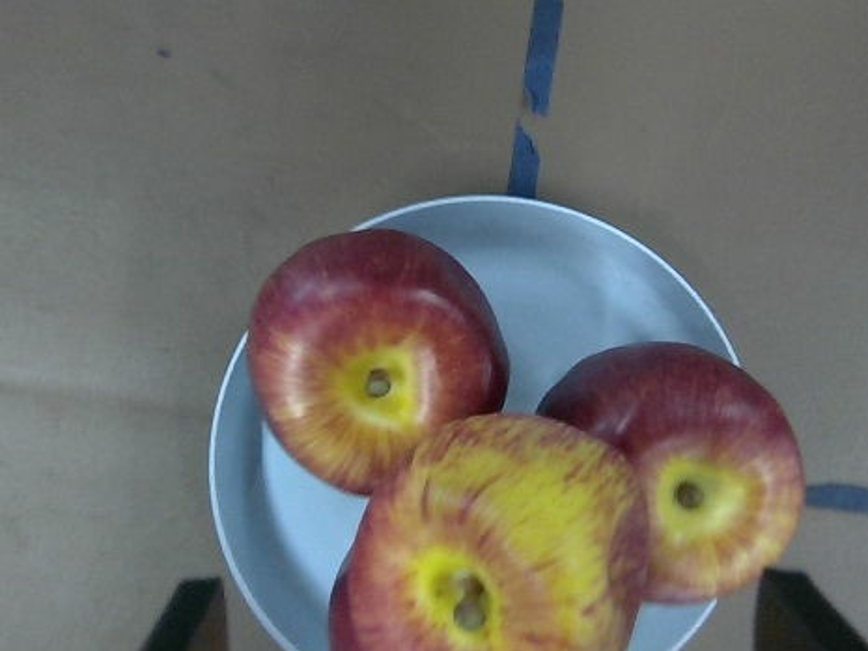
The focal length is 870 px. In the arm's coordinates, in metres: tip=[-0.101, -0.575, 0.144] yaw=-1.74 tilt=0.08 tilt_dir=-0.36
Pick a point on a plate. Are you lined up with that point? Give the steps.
Plate: at (566, 249)
Where the gripper would land: (477, 553)
Gap right in the image ≈ 0.038 m
Gap up in the image ≈ 0.065 m
Image right, in the arm's axes = (cos(yaw), sin(yaw)) = (cos(-1.74), sin(-1.74)) = (-0.168, -0.986)
Image up, in the arm's axes = (-sin(yaw), cos(yaw)) = (0.986, -0.168)
Move = gap right × image right + gap up × image up = 0.038 × (-0.168, -0.986) + 0.065 × (0.986, -0.168) = (0.058, -0.048) m
Goal = tip + move = (-0.101, -0.575) + (0.058, -0.048) = (-0.043, -0.623) m
Distance to move = √(0.058² + (-0.048)²) = 0.075 m
Lined up (within 0.02 m)? 0.075 ≥ 0.02, so no
